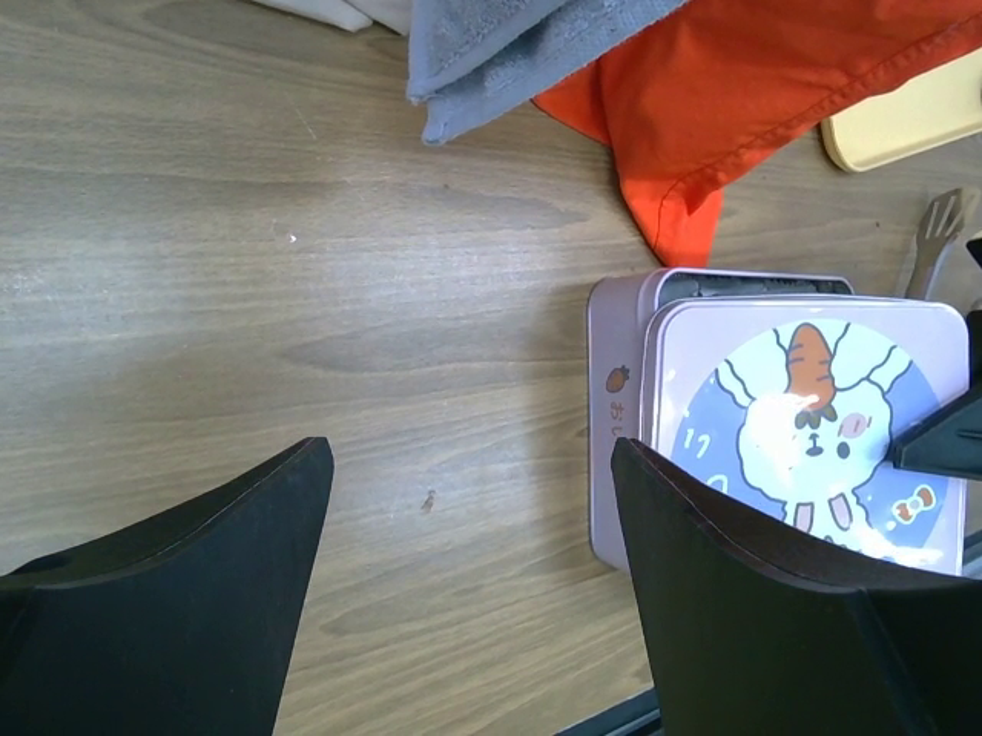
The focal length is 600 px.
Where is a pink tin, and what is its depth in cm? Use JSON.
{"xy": [775, 384], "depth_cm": 31.0}
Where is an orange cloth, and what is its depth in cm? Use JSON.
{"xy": [721, 83], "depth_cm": 28.3}
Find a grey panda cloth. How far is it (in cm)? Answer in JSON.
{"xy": [482, 54], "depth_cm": 18.8}
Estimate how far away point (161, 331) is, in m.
0.254
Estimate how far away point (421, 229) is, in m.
0.309
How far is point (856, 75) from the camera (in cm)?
25.7
